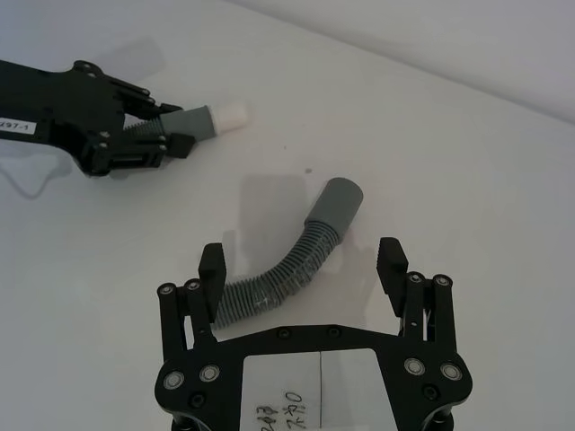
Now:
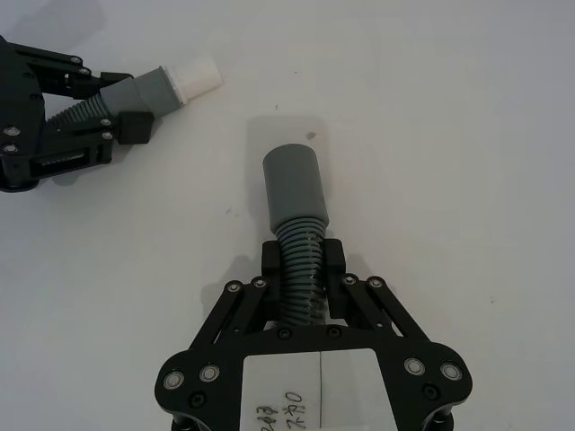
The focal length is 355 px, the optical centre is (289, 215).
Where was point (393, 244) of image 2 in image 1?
[355, 256]
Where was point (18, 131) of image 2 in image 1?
[108, 134]
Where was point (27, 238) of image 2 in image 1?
[83, 215]
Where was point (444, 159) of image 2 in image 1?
[400, 202]
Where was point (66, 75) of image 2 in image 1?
[138, 102]
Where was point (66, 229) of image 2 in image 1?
[114, 213]
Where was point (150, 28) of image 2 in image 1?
[198, 77]
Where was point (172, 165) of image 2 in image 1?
[201, 178]
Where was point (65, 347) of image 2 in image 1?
[101, 298]
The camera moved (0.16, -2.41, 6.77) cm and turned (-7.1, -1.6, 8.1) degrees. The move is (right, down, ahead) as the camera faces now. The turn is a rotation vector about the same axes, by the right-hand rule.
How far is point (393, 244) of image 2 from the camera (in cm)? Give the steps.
In image 1: (355, 256)
Lens distortion: small
With the camera's turn undone = (355, 256) rotated by (7.1, 1.6, -8.1) degrees = (367, 202)
Shift in y = 202 - 244 = -42 px
Pixels from centre = 202 - 215 = -13 px
Depth = (focal length * move down - pixels from centre * move ahead) / shift = (355 * (-2.41) - (-13) * 6.77) / (-42) = (-855.55 - (-88.01)) / (-42) = -767.54 / (-42) = 18.3 cm
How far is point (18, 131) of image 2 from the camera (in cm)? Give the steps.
In image 1: (108, 134)
Lens distortion: small
With the camera's turn undone = (108, 134) rotated by (7.1, 1.6, -8.1) degrees = (102, 114)
Shift in x = 102 - 18 = 84 px
Pixels from centre = 102 - 289 = -187 px
Depth = (focal length * move right - pixels from centre * move ahead) / shift = (355 * 0.16 - (-187) * 6.77) / 84 = (56.8 - (-1265.99)) / 84 = 1322.79 / 84 = 15.7 cm
